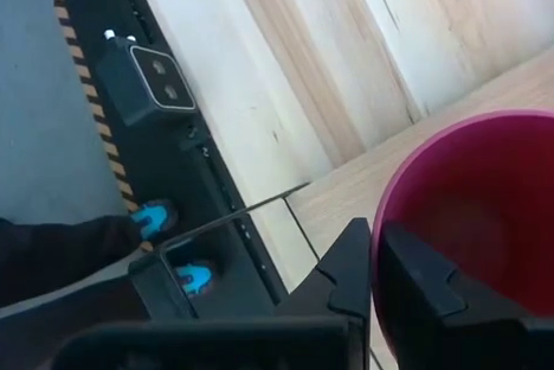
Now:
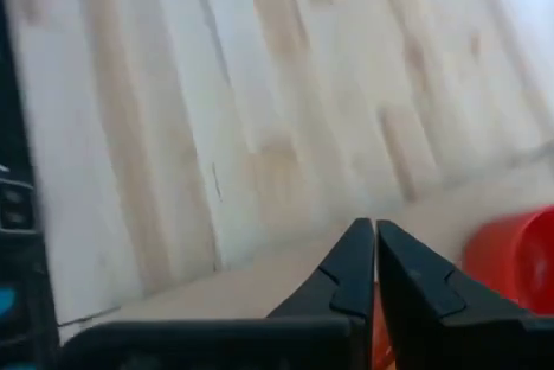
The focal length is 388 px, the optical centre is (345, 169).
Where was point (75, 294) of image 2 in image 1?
[256, 174]
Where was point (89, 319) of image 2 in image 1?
[280, 196]
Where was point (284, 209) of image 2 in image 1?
[485, 19]
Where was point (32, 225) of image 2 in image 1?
[188, 100]
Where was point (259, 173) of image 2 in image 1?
out of view
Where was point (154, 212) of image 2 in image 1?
[316, 60]
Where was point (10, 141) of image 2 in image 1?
[128, 12]
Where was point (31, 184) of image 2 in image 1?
[168, 55]
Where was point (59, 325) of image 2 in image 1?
[248, 209]
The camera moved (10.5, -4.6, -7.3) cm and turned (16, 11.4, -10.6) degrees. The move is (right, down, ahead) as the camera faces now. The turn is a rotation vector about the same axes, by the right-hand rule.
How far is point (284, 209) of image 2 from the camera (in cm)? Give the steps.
In image 1: (485, 19)
Lens distortion: small
With the camera's turn undone = (485, 19) rotated by (-16, -11.4, 10.6) degrees = (410, 156)
Parallax in x = 410 - 284 = 126 px
Pixels from centre = 410 - 345 = 65 px
Depth = (focal length * move right - pixels from centre * move ahead) / parallax = (388 * 10.5 - 65 * (-7.3)) / 126 = (4074 - (-474.5)) / 126 = 4548.5 / 126 = 36.1 cm
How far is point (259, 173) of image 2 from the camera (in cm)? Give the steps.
In image 1: out of view, so can't triangulate
Estimated depth ~ 36.2 cm
